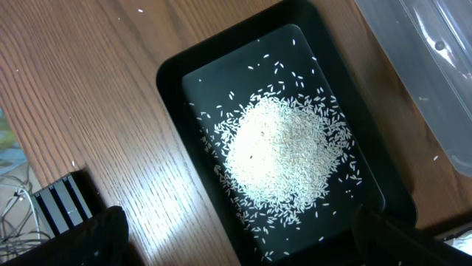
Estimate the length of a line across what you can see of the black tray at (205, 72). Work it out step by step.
Real size ≈ 20.0 cm
Edge pixels: (205, 188), (366, 108)
Apparent size = √((366 - 205)² + (188 - 108)²) = 180 px
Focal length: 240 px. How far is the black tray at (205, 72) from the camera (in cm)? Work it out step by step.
Depth = focal length × real size / apparent size = 240 × 20.0 / 180 = 26.7 cm
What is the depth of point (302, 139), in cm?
28.2
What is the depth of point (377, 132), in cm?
25.4
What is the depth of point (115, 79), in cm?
29.8
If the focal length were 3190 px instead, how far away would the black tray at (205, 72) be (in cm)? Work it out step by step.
Depth = focal length × real size / apparent size = 3190 × 20.0 / 180 = 354.4 cm
